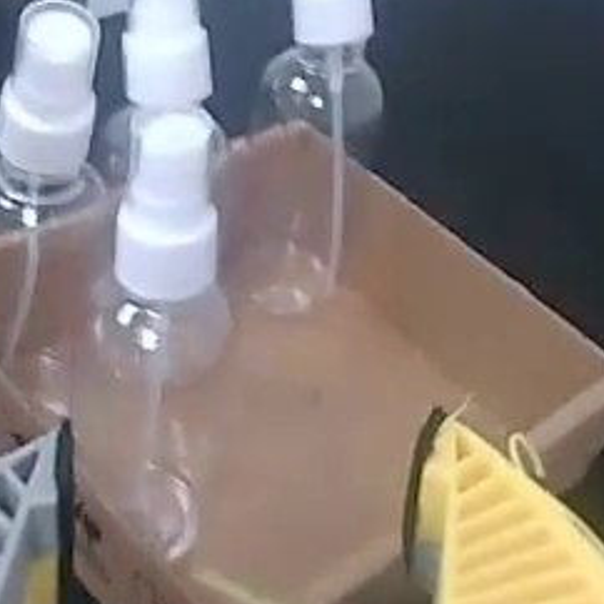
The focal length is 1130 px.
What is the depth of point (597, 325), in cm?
43.0
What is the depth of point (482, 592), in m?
0.101
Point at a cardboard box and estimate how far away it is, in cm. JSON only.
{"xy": [335, 388], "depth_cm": 37.7}
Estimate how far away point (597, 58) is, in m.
0.569
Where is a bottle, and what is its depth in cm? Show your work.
Location: (318, 83)
Edge pixels: (256, 103), (383, 107)
Apparent size = sqrt((383 - 256)^2 + (107 - 103)^2) = 127 px
Real size ≈ 4.0 cm
Depth = focal length * real size / apparent size = 1130 * 4.0 / 127 = 35.6 cm
